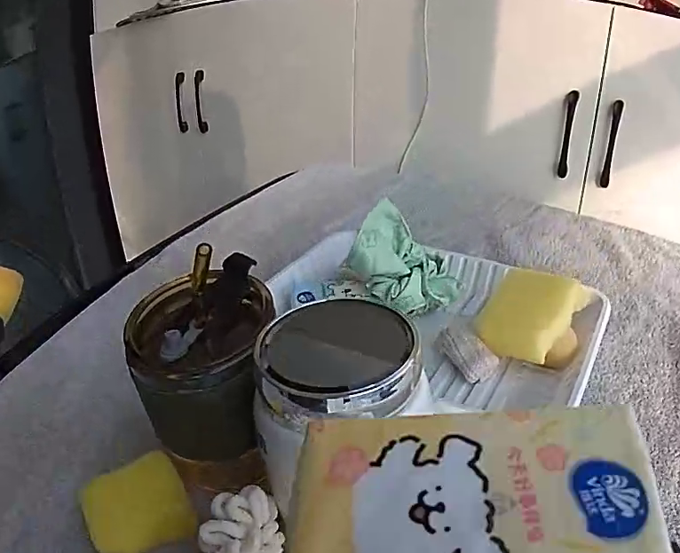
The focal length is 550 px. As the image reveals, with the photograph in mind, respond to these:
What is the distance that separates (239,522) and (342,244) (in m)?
0.343

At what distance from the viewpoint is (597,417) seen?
10.2 cm

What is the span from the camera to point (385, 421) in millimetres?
114

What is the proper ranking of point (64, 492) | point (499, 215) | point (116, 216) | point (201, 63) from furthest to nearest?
point (116, 216) > point (201, 63) > point (499, 215) > point (64, 492)

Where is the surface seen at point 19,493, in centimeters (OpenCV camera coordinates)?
(-24.7, 13.4, 32.9)

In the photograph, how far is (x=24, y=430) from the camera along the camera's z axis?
15.21 inches

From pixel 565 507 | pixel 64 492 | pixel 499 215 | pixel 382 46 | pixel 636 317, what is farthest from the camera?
pixel 382 46

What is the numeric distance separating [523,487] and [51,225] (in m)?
1.480

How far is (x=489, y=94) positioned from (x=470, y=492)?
73.8cm

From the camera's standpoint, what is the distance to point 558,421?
104 mm

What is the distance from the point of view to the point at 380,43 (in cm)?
79.8

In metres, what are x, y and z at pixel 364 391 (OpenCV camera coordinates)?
(0.009, 0.045, 0.212)

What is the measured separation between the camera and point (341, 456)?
109mm

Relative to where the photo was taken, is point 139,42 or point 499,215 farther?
point 139,42

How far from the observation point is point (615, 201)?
69.6cm

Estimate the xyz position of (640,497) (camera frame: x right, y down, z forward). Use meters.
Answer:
(0.056, 0.040, 0.084)

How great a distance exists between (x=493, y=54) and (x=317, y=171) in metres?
0.306

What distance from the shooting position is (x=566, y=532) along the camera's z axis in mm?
83

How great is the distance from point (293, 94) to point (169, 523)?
2.594 feet

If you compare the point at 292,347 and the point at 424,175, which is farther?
the point at 424,175

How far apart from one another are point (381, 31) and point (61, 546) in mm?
771

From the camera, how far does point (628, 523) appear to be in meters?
0.081
